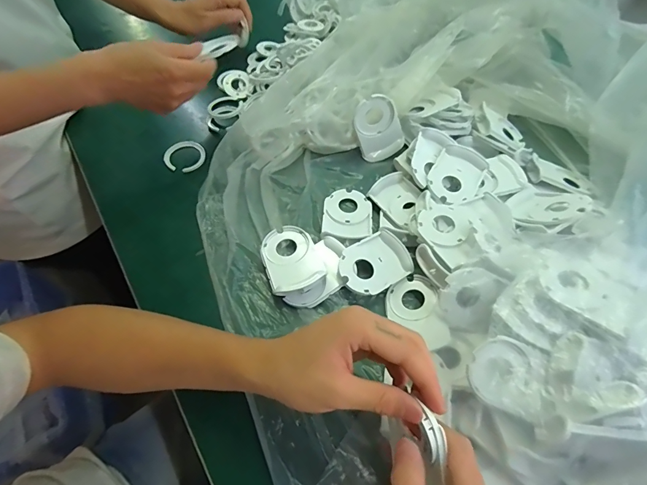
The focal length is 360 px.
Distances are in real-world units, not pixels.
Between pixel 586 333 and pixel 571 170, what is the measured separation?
287 mm

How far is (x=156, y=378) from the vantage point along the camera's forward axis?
0.304 meters

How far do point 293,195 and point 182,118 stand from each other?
0.231 metres

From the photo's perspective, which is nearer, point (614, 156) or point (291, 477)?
point (291, 477)

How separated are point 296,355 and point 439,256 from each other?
0.625 ft

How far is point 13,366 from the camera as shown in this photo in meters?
0.283

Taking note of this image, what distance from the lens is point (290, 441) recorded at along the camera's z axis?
31.7 cm

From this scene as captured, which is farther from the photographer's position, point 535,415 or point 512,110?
point 512,110

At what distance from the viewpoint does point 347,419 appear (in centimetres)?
32.2

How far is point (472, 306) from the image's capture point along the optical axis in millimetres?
345

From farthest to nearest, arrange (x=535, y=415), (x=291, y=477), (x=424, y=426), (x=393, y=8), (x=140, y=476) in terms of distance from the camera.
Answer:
(x=393, y=8) → (x=140, y=476) → (x=291, y=477) → (x=535, y=415) → (x=424, y=426)

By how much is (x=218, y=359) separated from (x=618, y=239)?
13.42 inches

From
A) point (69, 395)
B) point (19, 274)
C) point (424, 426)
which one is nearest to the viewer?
point (424, 426)

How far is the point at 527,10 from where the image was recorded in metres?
0.473

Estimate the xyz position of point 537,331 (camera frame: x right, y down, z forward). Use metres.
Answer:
(0.171, 0.071, 0.289)

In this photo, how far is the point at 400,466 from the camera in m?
0.224

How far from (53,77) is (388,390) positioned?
15.69 inches

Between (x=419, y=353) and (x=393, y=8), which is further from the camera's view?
(x=393, y=8)

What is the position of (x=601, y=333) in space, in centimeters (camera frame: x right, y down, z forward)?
(21.0, 6.8, 27.3)

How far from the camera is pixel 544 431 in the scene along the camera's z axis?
0.273 meters

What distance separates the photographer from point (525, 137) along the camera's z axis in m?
0.521

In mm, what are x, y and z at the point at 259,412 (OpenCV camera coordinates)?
(-58, 154, 327)
